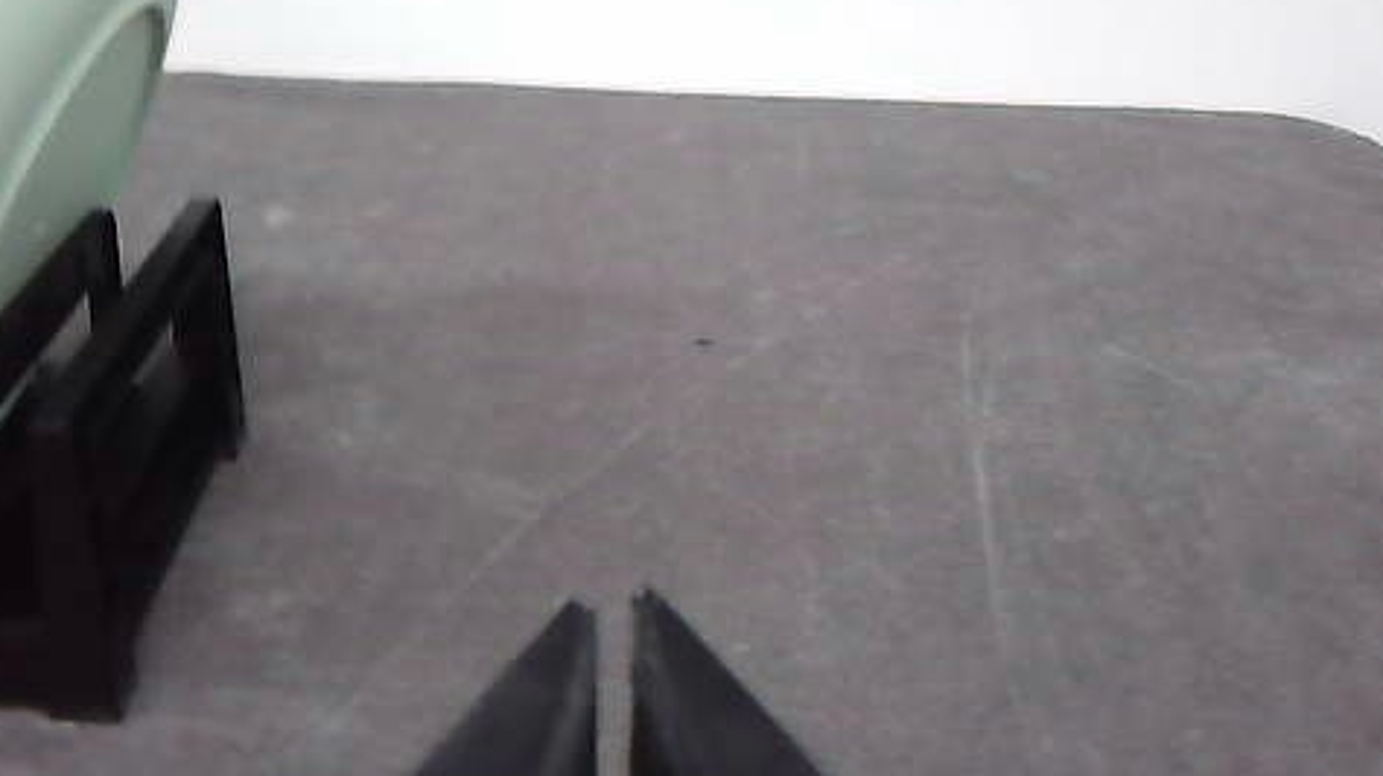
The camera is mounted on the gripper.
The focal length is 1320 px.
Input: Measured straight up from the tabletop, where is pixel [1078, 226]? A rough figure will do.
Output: 0 centimeters.
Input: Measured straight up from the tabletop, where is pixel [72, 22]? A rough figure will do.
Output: 15 centimeters.
